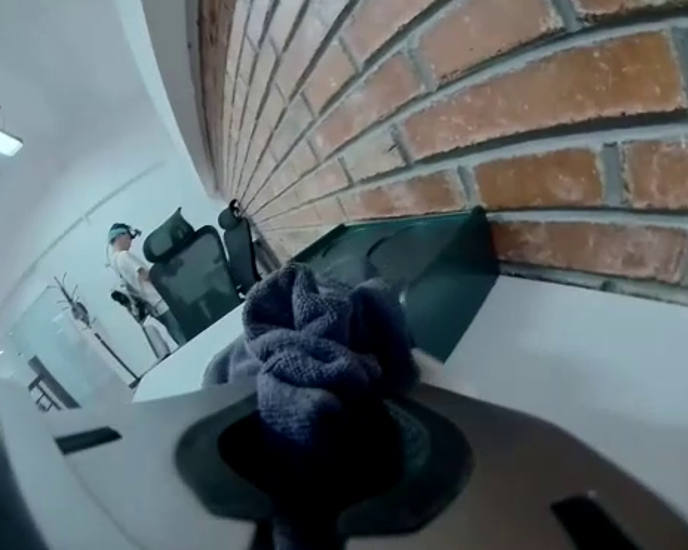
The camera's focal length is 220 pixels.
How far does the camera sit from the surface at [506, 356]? Roughly 15 cm from the viewpoint.
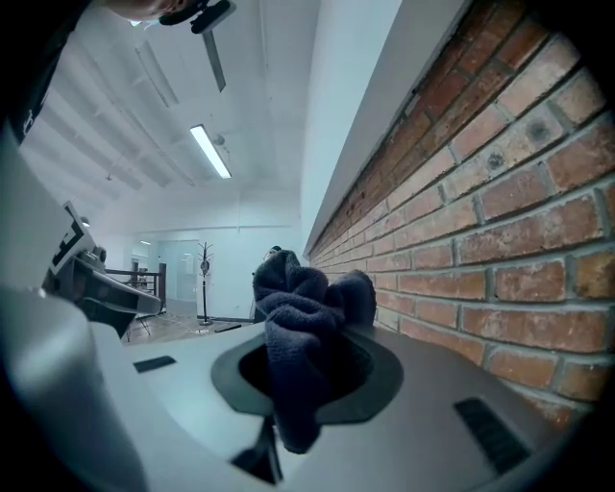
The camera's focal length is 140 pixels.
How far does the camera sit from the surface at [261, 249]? Roughly 317 cm from the viewpoint.
